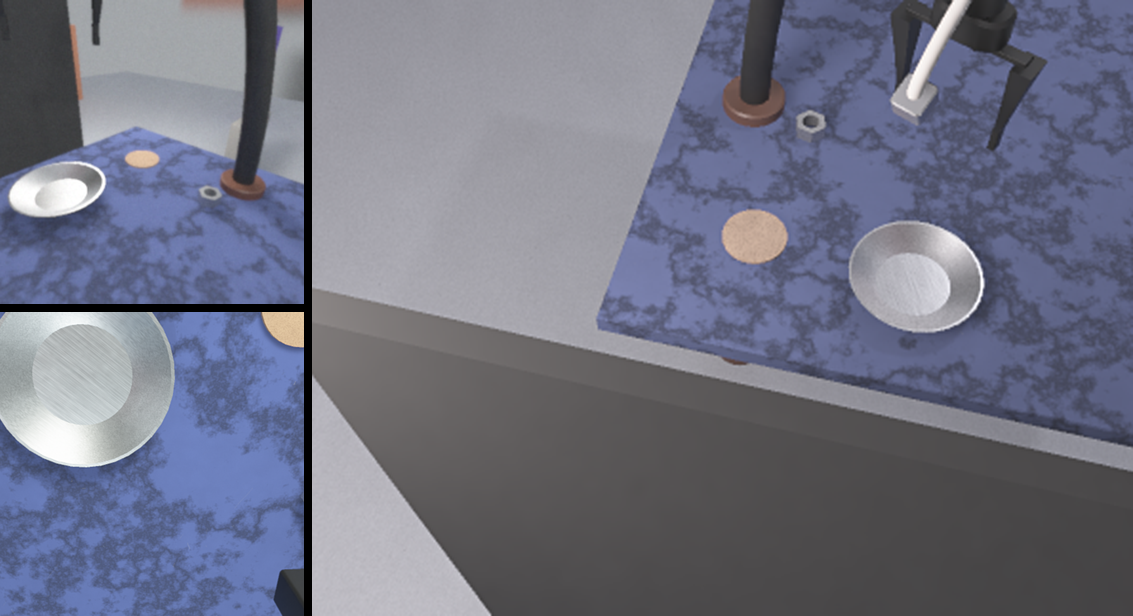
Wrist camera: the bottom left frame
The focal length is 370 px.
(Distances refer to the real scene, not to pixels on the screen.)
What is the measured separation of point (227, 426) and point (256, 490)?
8.3 centimetres

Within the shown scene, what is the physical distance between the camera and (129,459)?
1.272 ft

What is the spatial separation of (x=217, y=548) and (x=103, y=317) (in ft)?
0.94

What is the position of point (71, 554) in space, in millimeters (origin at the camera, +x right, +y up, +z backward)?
(-95, -109, -432)

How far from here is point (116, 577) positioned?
0.45m

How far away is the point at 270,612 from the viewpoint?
0.49 metres

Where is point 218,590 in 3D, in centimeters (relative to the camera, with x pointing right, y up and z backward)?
(8.2, -15.9, -47.3)

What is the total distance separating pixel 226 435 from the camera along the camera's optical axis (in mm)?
387

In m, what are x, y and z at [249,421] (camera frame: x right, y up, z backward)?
(0.097, 0.043, -0.383)

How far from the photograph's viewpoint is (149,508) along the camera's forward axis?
415 millimetres

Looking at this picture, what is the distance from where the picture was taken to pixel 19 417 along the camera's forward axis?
340 millimetres

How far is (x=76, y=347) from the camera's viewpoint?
0.33m

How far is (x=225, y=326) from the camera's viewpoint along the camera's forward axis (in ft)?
1.12

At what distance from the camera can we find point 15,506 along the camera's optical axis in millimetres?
398
